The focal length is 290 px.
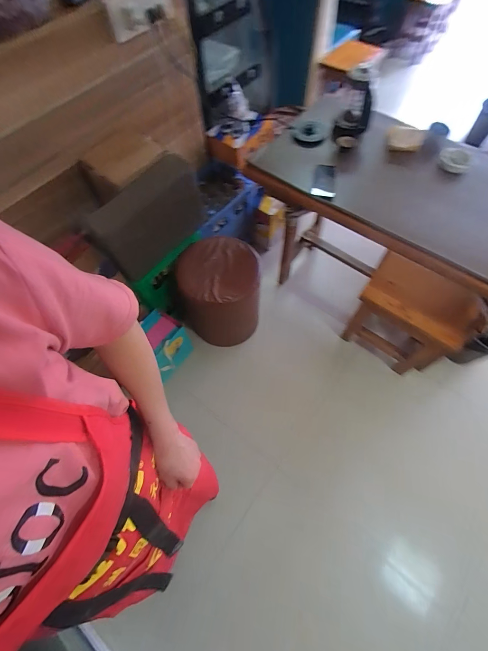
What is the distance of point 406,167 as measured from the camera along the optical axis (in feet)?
3.677

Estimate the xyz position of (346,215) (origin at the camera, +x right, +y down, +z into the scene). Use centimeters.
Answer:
(34.6, -37.4, 99.2)

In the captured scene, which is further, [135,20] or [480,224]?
[480,224]

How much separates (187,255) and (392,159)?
0.893 m

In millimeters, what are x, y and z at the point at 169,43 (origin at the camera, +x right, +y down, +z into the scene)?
(-256, -965, 1001)

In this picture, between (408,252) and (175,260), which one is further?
(175,260)

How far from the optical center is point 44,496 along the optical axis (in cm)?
20.6

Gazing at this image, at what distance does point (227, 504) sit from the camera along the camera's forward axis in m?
1.697

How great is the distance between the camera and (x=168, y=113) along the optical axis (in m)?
1.122

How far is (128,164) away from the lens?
40.01 inches

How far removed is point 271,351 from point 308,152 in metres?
1.257

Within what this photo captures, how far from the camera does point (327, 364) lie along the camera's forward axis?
1980 mm

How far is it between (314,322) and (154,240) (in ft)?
3.796

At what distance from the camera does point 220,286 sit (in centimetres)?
121.6

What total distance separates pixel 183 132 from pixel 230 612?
2.106 m

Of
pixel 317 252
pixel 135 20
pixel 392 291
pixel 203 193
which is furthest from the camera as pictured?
pixel 317 252

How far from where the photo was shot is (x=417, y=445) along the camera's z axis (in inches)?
70.12

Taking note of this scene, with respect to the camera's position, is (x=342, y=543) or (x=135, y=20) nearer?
(x=135, y=20)

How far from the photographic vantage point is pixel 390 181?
45.32 inches

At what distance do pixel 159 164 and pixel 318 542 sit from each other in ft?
6.350

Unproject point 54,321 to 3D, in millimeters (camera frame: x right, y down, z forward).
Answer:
(-142, -3, 220)

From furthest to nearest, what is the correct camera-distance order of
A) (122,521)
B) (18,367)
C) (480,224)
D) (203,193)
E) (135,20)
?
(203,193) → (480,224) → (135,20) → (122,521) → (18,367)

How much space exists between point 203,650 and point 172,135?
2.148 meters
